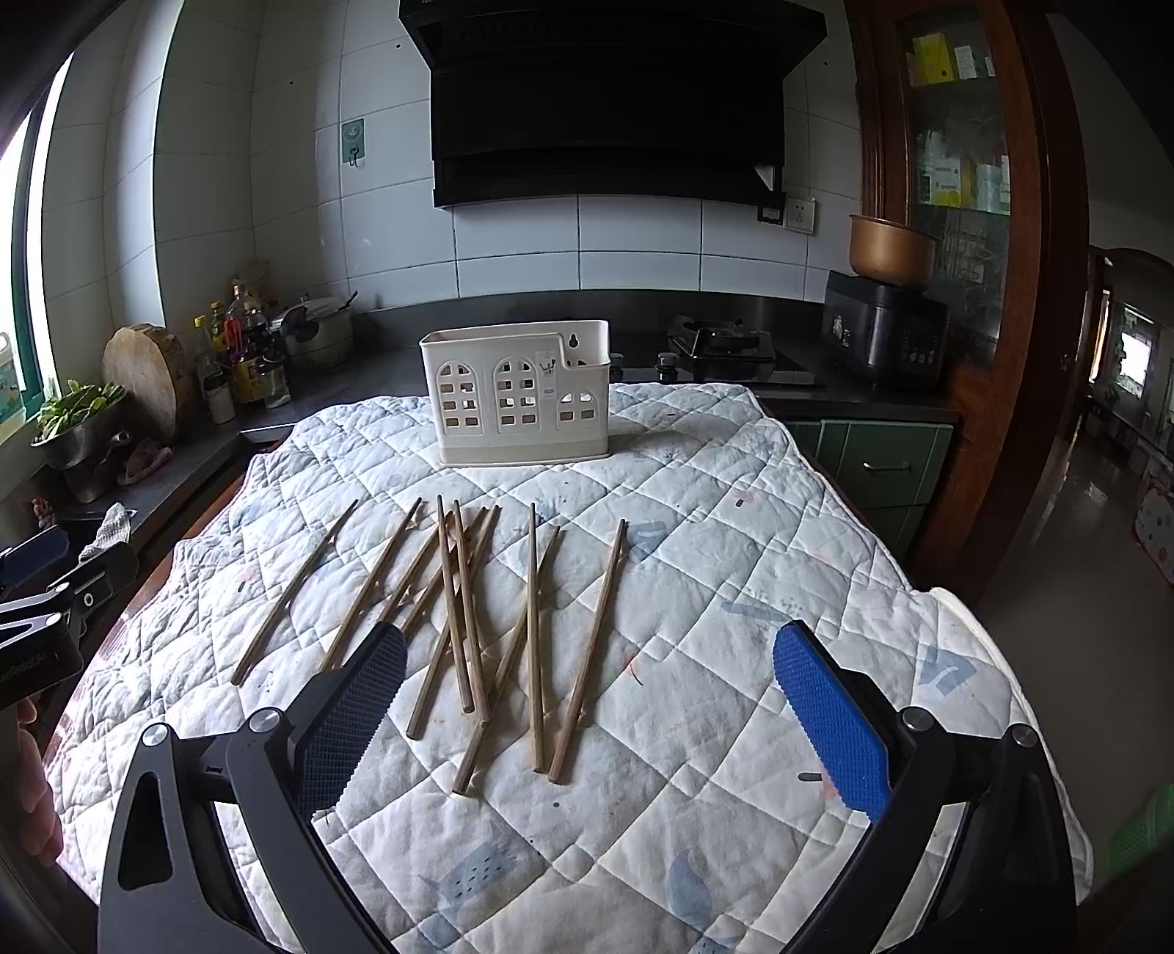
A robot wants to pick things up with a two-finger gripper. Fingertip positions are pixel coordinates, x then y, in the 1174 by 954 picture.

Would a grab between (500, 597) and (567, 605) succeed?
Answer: Yes

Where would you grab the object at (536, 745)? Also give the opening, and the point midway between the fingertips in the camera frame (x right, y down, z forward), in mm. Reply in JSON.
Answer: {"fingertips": [[511, 613], [553, 611]], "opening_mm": 29, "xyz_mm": [-37, 79, 309]}

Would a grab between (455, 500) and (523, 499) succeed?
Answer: No

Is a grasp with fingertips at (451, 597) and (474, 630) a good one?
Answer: No

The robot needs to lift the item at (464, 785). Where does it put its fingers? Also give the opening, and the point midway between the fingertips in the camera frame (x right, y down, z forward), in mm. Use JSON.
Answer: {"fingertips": [[435, 616], [489, 608]], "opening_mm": 40, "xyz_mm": [-88, 80, 307]}

